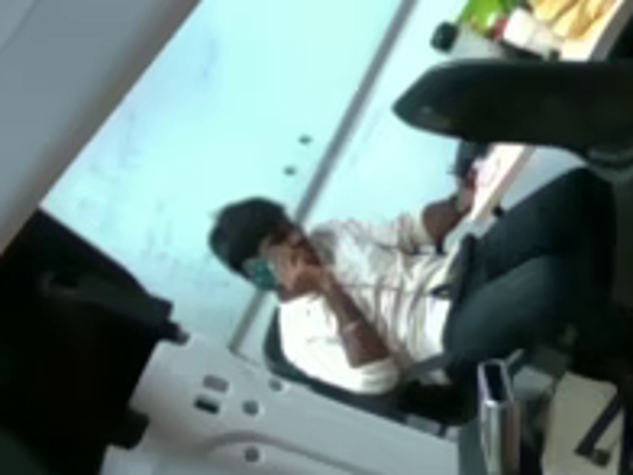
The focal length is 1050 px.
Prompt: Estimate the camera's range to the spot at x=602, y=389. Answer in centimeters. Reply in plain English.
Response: The spot at x=602, y=389 sits 257.0cm from the camera.

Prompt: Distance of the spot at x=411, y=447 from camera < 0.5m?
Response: Yes.

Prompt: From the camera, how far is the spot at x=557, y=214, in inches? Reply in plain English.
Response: Measured from the camera, the spot at x=557, y=214 is 88.7in away.

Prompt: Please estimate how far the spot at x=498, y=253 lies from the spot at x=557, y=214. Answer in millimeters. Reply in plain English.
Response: The actual distance between the spot at x=498, y=253 and the spot at x=557, y=214 is close to 173mm.

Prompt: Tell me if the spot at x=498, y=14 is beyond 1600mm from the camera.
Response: Yes.

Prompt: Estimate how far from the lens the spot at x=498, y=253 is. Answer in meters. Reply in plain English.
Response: The spot at x=498, y=253 is at a depth of 2.352m.

